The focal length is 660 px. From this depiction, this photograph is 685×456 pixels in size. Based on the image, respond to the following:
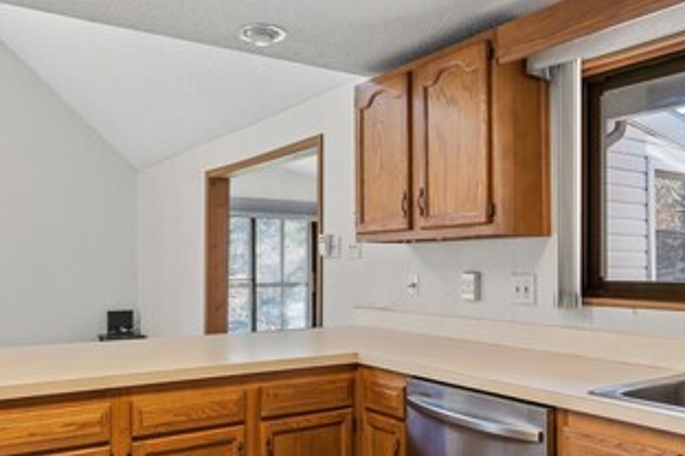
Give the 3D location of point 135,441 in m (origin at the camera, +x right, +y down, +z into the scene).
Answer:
(-0.64, 0.67, 2.02)

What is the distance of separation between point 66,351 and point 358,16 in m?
1.64

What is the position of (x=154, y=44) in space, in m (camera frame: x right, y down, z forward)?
(-1.29, -1.25, 4.62)

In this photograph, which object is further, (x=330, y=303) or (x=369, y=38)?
(x=330, y=303)

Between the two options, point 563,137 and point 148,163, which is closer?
point 563,137

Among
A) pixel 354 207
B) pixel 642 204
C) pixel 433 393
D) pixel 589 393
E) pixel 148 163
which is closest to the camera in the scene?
pixel 589 393

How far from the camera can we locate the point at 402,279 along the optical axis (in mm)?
3269

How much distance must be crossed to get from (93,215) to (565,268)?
571 centimetres

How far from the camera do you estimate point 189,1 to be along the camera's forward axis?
239 cm

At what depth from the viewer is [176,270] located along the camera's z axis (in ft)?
20.3

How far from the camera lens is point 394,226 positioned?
2.83 meters

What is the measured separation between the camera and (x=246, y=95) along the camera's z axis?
4.46m

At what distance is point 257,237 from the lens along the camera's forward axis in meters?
7.53

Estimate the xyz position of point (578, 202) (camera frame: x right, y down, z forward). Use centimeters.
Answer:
(85, -9, 237)

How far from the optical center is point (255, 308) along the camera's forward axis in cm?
744

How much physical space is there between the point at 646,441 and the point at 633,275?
3.31ft

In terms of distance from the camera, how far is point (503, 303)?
2699mm

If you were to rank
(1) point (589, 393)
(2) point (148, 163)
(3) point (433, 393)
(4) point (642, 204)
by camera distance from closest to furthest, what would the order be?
(1) point (589, 393)
(3) point (433, 393)
(4) point (642, 204)
(2) point (148, 163)

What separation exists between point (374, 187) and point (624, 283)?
113cm

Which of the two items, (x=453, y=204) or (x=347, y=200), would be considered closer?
(x=453, y=204)

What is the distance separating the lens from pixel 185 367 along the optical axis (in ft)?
6.98

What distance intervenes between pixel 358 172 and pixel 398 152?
0.97 ft

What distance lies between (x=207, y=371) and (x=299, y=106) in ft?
7.84
